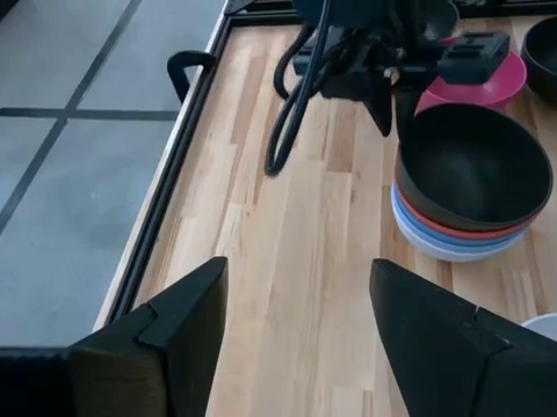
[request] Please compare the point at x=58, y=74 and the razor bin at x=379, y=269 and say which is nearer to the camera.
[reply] I don't see the razor bin anywhere in the frame.
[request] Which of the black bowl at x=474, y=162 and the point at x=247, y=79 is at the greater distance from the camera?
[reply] That would be the point at x=247, y=79.
